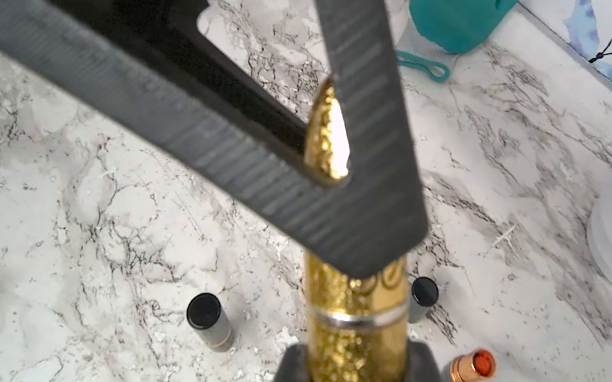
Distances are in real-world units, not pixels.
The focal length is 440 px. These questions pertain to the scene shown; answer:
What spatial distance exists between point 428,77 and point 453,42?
57 millimetres

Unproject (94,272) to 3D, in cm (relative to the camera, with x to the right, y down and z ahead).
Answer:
(-15.9, 5.5, 36.2)

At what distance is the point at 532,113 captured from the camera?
44.1cm

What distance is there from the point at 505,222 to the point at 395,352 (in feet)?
1.13

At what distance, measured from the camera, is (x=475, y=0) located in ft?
1.63

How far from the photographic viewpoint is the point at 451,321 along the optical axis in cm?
35.0

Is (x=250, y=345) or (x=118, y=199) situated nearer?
(x=250, y=345)

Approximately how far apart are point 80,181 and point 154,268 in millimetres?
102

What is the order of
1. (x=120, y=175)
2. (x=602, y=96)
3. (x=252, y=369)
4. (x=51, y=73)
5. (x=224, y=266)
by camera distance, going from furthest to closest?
(x=602, y=96), (x=120, y=175), (x=224, y=266), (x=252, y=369), (x=51, y=73)

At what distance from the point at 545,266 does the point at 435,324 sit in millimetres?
112

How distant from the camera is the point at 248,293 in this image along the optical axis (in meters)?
0.36

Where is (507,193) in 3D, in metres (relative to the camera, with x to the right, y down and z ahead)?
(0.189, 0.001, 0.399)

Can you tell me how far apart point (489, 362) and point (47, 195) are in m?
0.36

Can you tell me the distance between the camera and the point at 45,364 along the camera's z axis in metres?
0.34

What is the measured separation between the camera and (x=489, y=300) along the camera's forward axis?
1.172 ft

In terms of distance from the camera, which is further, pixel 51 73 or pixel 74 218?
pixel 74 218

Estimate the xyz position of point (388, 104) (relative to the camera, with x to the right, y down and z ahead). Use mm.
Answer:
(12, -12, 62)

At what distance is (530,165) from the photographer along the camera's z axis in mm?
413

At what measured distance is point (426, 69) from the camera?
0.45 meters

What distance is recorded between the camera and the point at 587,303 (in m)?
0.36

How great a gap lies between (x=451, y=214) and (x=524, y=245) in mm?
66

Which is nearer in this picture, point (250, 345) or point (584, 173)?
point (250, 345)

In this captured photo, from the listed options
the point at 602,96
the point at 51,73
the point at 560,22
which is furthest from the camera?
the point at 560,22
